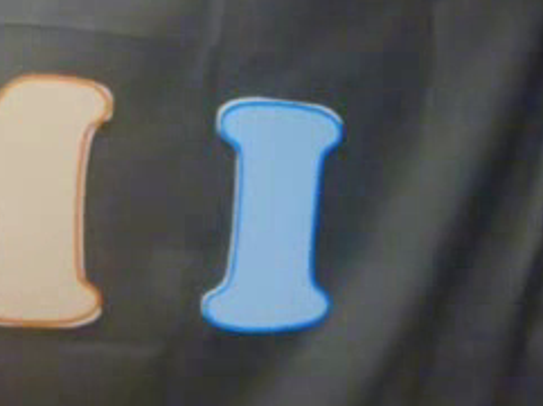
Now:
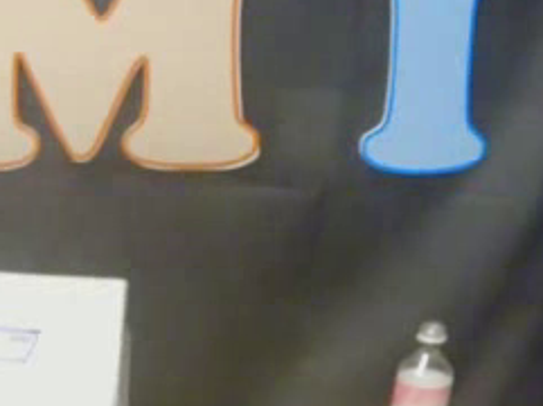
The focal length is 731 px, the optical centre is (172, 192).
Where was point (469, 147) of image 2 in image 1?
[313, 305]
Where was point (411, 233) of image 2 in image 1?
[253, 389]
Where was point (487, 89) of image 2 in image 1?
[332, 246]
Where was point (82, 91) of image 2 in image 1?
out of view
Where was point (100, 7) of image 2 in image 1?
out of view
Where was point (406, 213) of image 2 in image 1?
[249, 370]
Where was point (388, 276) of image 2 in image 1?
out of view
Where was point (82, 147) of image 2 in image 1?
out of view
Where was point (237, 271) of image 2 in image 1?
out of view
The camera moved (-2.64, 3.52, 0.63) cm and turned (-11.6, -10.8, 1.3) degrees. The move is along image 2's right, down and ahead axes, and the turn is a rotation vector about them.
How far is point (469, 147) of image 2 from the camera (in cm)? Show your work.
Same point in image 1: (313, 305)
Lens distortion: too large to triangulate
Estimated depth ≈ 87.3 cm
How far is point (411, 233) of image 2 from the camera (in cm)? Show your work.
Same point in image 1: (253, 389)
Lens distortion: too large to triangulate
Estimated depth ≈ 89.2 cm
